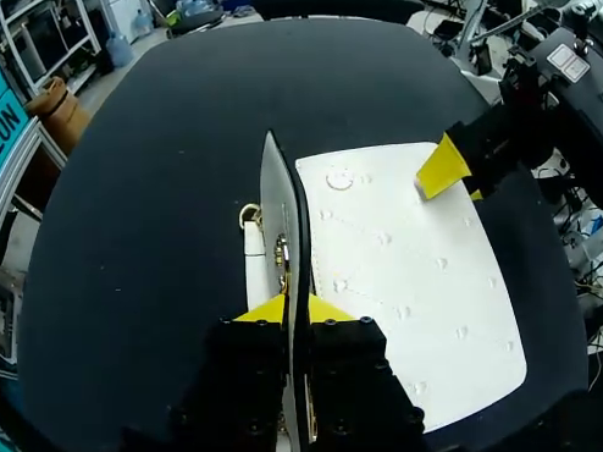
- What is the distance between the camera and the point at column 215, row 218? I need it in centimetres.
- 22.4 cm
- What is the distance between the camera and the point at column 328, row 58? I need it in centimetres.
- 35.8 cm
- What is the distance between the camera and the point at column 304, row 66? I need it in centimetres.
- 34.4 cm
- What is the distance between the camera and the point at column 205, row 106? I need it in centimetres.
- 30.5 cm
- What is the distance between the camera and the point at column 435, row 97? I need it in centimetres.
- 30.6 cm
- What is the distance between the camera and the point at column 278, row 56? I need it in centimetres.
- 36.6 cm
